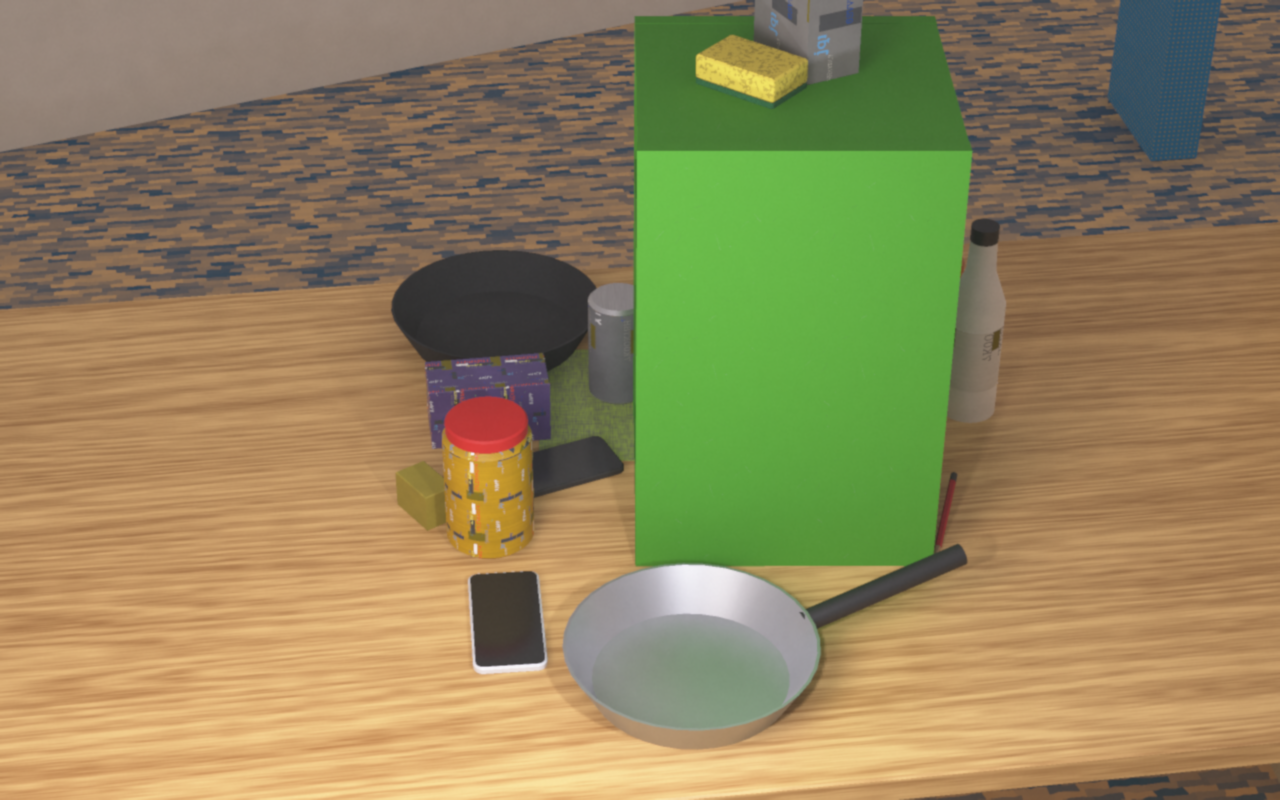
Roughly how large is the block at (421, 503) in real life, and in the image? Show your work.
True span ≈ 6.6 cm
Edges: (418, 463), (423, 526)
Span in pixels = √((423 − 418)² + (526 − 463)²) = 63 px
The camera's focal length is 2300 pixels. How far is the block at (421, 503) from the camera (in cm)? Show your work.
Distance from the camera = focal length × true span / span in pixels = 2300 × 6.6 / 63 = 241.0 cm
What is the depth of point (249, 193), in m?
4.362
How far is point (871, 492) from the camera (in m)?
2.252
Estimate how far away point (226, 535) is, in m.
2.342
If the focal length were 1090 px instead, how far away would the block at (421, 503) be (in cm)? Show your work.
Distance from the camera = focal length × true span / span in pixels = 1090 × 6.6 / 63 = 114.2 cm
